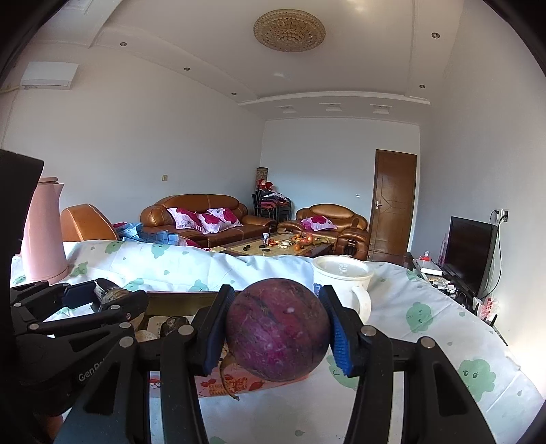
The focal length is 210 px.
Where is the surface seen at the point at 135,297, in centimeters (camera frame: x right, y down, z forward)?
(-10.8, 4.8, 13.1)

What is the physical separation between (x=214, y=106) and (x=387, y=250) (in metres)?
4.375

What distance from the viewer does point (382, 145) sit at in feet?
11.987

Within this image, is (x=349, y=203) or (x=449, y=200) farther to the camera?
(x=349, y=203)

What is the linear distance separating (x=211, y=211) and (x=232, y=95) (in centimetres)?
237.8

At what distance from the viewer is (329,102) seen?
330.1 cm

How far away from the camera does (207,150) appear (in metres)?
3.327

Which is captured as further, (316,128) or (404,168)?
(316,128)

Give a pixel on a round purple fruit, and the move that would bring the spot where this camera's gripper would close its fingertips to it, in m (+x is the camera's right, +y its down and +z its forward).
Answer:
[278, 330], offset (0.000, 0.000, -0.055)

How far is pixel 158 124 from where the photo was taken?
7.714 ft

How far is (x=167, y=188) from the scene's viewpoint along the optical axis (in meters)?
2.758

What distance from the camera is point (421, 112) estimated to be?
103.46 inches

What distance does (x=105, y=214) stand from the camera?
6.387 feet

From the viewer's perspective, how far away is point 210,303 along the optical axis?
0.966ft

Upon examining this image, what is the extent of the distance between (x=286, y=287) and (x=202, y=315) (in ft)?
0.130

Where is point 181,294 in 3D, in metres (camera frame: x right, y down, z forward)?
(-0.137, 0.086, 0.274)

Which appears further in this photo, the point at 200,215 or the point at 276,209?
the point at 276,209

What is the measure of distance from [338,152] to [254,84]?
219.7 cm
